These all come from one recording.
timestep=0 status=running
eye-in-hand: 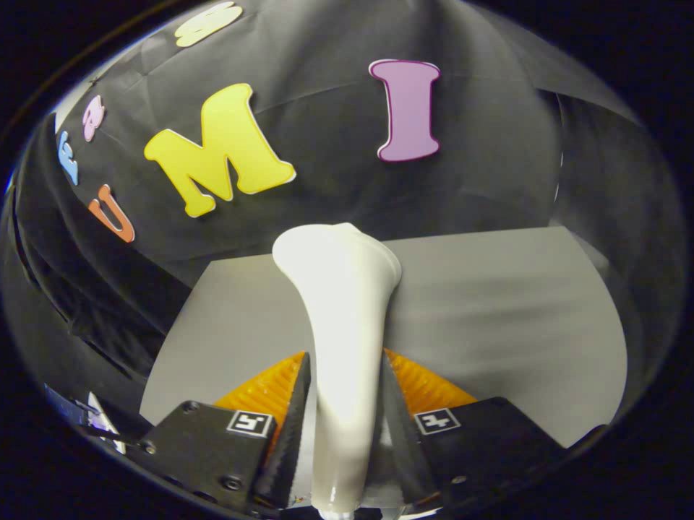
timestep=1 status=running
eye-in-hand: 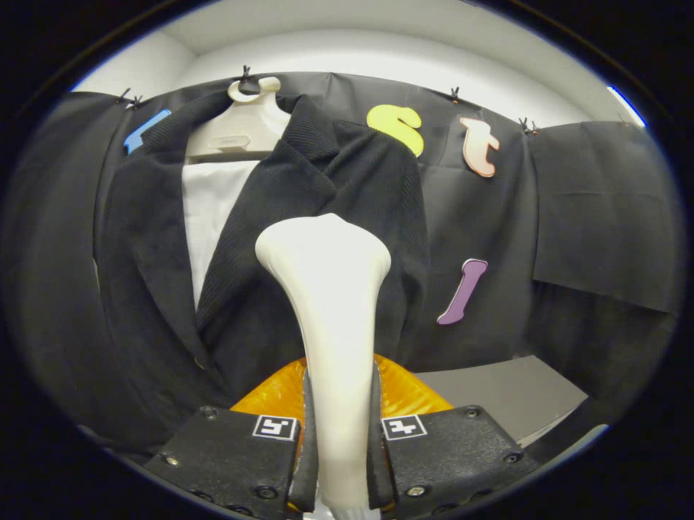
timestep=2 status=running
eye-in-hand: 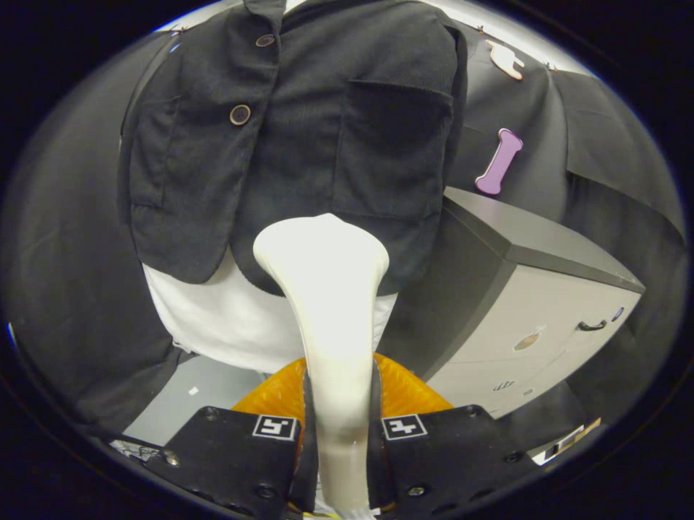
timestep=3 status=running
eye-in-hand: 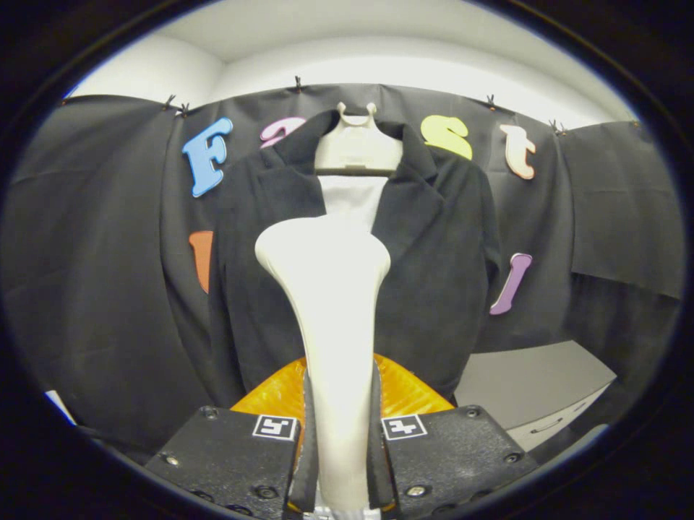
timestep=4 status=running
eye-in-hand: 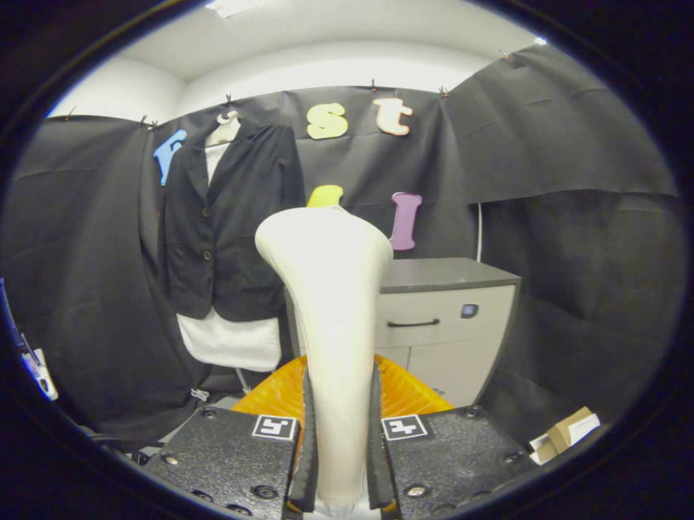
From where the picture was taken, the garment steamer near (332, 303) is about 4.8 inches away.
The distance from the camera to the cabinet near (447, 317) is 18.5 inches.
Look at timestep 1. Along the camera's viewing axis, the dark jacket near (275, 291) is 7.7 inches out.
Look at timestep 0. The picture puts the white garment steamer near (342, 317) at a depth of 6.1 inches.
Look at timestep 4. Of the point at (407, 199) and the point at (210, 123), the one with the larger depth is the point at (407, 199).
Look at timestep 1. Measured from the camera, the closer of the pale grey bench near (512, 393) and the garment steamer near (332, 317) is the garment steamer.
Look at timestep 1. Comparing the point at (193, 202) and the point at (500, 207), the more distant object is the point at (500, 207).
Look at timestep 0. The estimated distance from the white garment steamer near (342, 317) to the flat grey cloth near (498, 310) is 5.3 inches.
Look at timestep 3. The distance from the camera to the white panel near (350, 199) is 11.7 inches.
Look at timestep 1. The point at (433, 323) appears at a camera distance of 31.2 inches.
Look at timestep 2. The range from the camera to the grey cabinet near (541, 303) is 6.9 inches.
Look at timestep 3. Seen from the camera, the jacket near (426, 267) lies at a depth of 11.3 inches.
